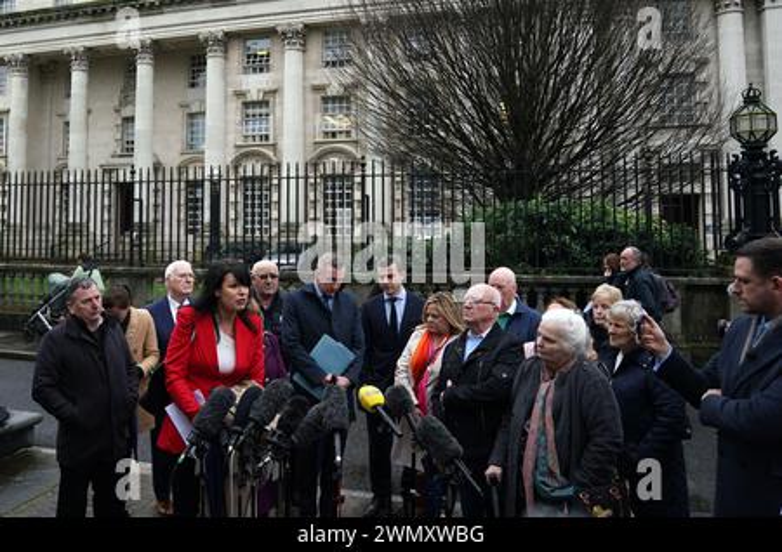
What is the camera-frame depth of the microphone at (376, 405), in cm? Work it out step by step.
Opposite edges: (357, 396), (401, 434)
Real size across the line of sight ≈ 31.7 cm
Size in the image = √((401 - 357)² + (434 - 396)²) = 58 px
Focal length ≈ 630 px
Distance from the camera = focal length · real size / size in the image = 630 · 31.7 / 58 = 344.3 cm
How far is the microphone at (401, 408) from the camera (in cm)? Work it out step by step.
Opposite edges: (387, 388), (411, 437)
Real size across the line of sight ≈ 29.8 cm
Size in the image = √((411 - 387)² + (437 - 388)²) = 55 px
Distance from the camera = focal length · real size / size in the image = 630 · 29.8 / 55 = 341.3 cm
